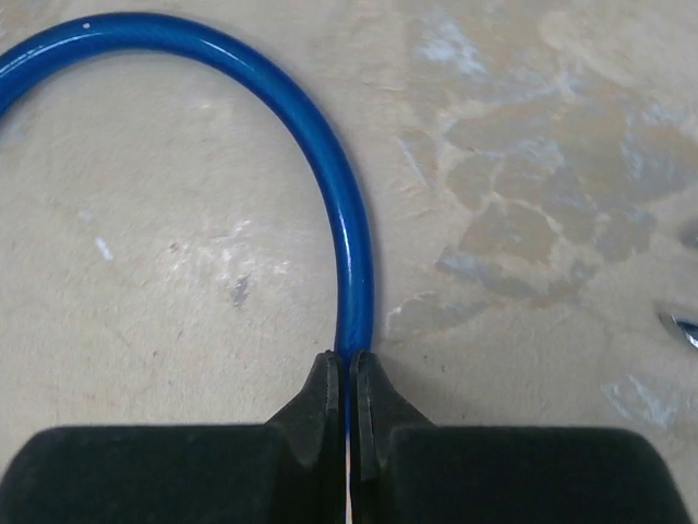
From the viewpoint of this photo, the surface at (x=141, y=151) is 0.169 m away.
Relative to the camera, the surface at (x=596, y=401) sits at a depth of 0.154 m.
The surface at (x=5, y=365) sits 0.178 m from the camera.
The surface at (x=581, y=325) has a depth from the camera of 0.154 m.
